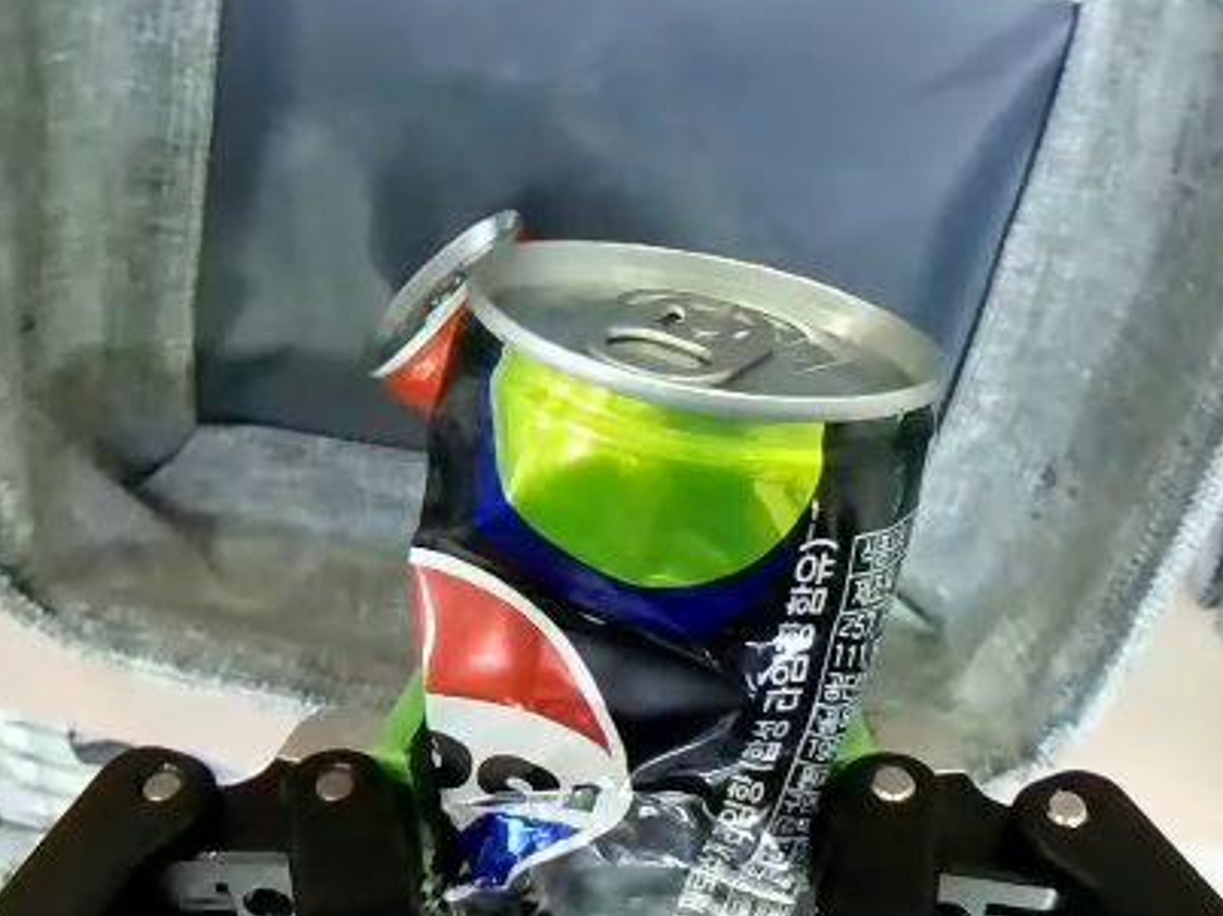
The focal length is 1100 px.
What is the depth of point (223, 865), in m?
0.108
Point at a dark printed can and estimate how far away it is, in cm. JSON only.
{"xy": [679, 439], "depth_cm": 11.4}
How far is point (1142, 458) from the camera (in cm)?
26.1
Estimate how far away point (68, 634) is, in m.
0.255
